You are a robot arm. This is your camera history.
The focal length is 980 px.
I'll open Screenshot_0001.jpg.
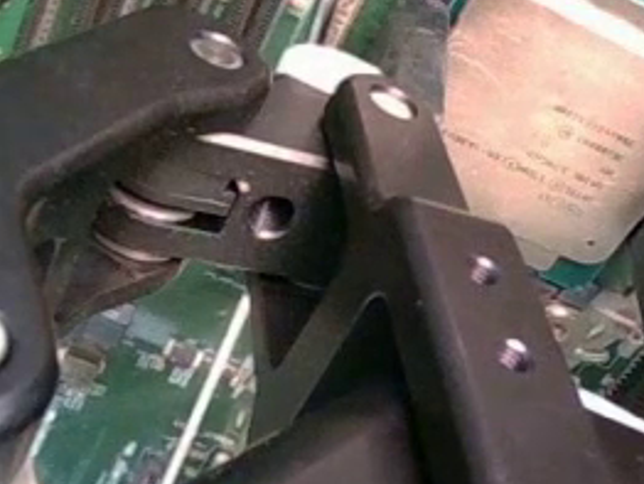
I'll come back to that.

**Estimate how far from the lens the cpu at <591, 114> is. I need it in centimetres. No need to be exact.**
about 14 cm

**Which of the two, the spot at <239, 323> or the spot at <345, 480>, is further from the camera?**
the spot at <239, 323>

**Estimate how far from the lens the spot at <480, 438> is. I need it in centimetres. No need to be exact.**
about 7 cm

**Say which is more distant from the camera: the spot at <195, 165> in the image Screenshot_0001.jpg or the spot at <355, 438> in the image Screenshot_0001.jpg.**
the spot at <195, 165> in the image Screenshot_0001.jpg

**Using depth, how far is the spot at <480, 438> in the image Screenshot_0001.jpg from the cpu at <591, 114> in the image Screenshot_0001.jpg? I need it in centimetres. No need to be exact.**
about 9 cm

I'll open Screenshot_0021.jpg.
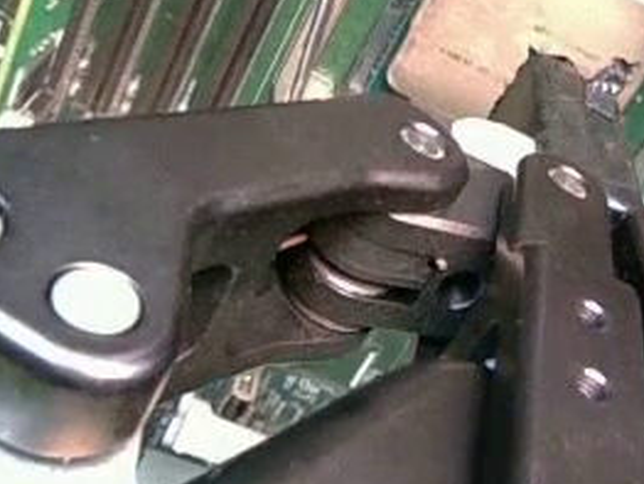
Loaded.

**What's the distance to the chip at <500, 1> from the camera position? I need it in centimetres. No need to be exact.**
about 17 cm

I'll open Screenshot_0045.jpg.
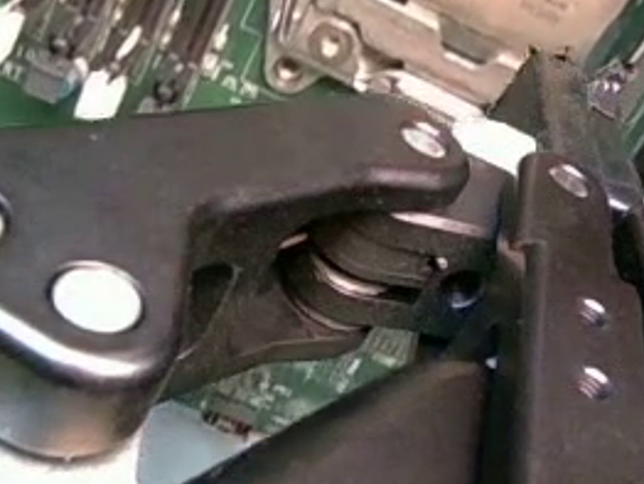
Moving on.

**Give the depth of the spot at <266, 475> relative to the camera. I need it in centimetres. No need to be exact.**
about 7 cm

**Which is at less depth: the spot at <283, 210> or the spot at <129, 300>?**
the spot at <129, 300>

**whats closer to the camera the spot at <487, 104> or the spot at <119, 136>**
the spot at <119, 136>

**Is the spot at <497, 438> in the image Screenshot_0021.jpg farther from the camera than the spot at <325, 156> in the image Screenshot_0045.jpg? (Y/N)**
N

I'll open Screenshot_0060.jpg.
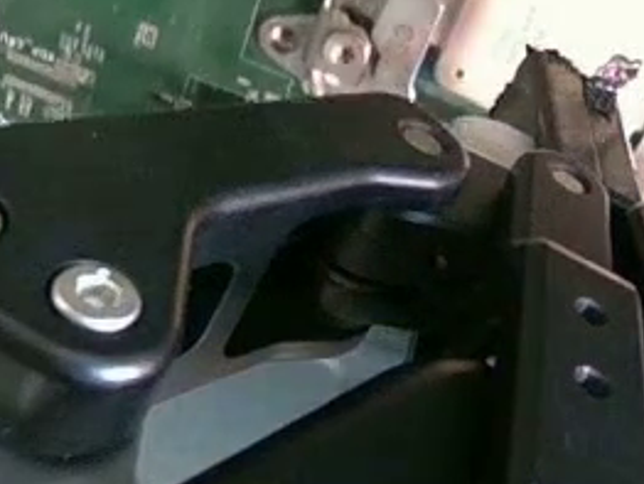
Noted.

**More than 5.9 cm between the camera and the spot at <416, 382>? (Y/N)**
Y

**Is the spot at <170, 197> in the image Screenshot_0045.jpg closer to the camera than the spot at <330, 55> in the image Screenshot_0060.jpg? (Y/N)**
Y

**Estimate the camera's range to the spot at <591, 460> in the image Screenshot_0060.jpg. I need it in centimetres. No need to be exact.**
about 7 cm

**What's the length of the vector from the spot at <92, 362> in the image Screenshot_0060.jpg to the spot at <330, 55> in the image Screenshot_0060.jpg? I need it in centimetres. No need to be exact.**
about 12 cm

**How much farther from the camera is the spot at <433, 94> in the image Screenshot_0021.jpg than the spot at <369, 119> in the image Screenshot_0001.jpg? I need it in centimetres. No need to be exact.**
8 cm

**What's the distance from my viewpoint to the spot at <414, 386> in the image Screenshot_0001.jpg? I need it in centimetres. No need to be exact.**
about 8 cm

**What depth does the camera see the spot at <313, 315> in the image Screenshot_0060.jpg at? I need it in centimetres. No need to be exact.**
about 11 cm

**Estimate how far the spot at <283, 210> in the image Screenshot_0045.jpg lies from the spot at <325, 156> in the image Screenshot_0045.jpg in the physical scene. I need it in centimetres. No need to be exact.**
about 1 cm

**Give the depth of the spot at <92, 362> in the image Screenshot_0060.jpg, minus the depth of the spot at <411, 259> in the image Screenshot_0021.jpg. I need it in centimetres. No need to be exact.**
-4 cm

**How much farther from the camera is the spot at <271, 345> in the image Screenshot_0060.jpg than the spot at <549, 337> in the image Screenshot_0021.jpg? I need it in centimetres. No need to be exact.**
3 cm

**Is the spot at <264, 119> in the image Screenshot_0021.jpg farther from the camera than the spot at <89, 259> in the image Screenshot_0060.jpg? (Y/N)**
Y

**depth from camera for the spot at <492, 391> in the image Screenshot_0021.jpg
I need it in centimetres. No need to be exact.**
about 8 cm

